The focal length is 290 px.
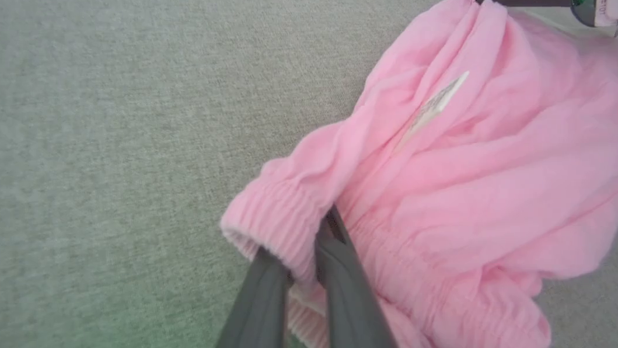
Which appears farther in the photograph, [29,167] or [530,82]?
[530,82]

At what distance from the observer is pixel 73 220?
3.81 inches

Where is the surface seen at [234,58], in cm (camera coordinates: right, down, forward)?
(-3.9, -6.1, 15.1)

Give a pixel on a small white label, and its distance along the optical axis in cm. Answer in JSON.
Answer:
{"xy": [435, 105], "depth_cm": 15.2}

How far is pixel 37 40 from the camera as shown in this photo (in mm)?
130

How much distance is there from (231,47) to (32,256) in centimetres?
12.4

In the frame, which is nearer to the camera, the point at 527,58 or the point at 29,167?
the point at 29,167

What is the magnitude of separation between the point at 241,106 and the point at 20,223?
0.298 ft

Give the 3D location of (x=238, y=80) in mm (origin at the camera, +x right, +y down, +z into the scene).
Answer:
(-35, -46, 143)

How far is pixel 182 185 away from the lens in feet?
0.364

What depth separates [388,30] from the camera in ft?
0.656

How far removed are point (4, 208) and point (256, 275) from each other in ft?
0.308

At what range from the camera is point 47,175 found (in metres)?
0.102

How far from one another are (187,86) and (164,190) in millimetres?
54

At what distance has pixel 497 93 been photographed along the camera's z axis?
16.6 centimetres

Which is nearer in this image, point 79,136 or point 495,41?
point 79,136

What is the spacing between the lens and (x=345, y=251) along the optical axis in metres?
0.076

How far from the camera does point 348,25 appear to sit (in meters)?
0.191
